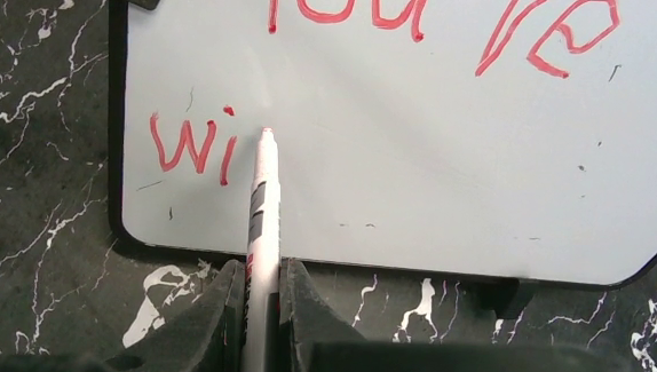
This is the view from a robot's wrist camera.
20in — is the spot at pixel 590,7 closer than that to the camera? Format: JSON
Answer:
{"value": true}
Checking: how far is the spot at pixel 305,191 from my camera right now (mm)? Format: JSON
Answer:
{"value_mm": 220}
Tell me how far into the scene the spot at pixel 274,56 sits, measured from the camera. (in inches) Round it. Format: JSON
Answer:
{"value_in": 7}
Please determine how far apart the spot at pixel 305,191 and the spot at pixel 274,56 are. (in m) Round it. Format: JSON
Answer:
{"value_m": 0.06}
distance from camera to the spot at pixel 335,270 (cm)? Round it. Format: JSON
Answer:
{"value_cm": 28}
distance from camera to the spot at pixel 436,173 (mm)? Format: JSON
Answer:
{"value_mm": 225}
